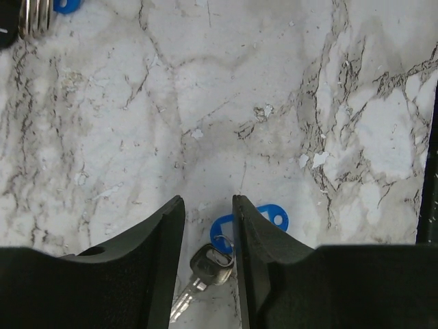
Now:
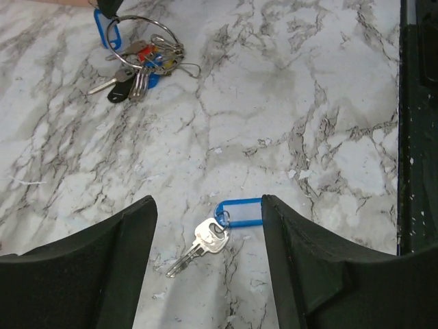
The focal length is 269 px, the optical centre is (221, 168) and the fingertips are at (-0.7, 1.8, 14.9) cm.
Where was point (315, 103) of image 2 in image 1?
[332, 32]
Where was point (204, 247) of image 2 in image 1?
[206, 279]
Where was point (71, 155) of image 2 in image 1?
out of view
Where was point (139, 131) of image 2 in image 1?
[60, 110]
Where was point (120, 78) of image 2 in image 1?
out of view
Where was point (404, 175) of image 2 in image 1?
[434, 144]
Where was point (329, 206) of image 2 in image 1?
[348, 202]
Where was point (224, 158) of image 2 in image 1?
[208, 147]
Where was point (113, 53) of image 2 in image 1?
out of view
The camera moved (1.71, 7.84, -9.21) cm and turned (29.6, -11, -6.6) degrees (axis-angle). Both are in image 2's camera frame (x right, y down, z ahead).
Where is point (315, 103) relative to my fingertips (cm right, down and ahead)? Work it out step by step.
Same point in image 1: (332, 32)
Lens distortion: small
With the camera's turn undone = (332, 32) rotated by (-29.6, 11, 6.6) degrees = (391, 192)
Parallax in y = 192 - 103 = 89 px
Pixels from centre = 192 - 168 = 24 px
Depth = (focal length · move down - pixels from centre · move ahead) / parallax = (269 · 7.84 - 24 · (-9.21)) / 89 = (2108.96 - (-221.04)) / 89 = 2330 / 89 = 26.2 cm
Right of the camera = (x - centre x) · depth / focal length = (315 - 221) · 26.2 / 269 = 9.2 cm
Down from the camera = (y - centre y) · depth / focal length = (103 - 168) · 26.2 / 269 = -6.3 cm
Offset = (right, down, depth) - fingertips = (9.2, -6.3, 26.2) - (-0.7, 1.8, 14.9) = (9.9, -8.1, 11.3) cm
If I closed now, would that point be between the fingertips? no
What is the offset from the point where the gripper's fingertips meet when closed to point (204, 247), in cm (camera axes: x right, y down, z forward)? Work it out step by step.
Same point in image 1: (206, 279)
Lens distortion: small
With the camera's turn undone = (206, 279) rotated by (-29.6, 11, 6.6) degrees = (235, 513)
Parallax in y = 513 - 247 = 266 px
Pixels from centre = 513 - 168 = 345 px
Depth = (focal length · move down - pixels from centre · move ahead) / parallax = (269 · 7.84 - 345 · (-9.21)) / 266 = (2108.96 - (-3177.45)) / 266 = 5286.41 / 266 = 19.9 cm
Right of the camera = (x - centre x) · depth / focal length = (204 - 221) · 19.9 / 269 = -1.3 cm
Down from the camera = (y - centre y) · depth / focal length = (247 - 168) · 19.9 / 269 = 5.8 cm
Offset = (right, down, depth) - fingertips = (-1.3, 5.8, 19.9) - (-0.7, 1.8, 14.9) = (-0.6, 4.0, 5.0) cm
If I closed now, would that point be between the fingertips? no
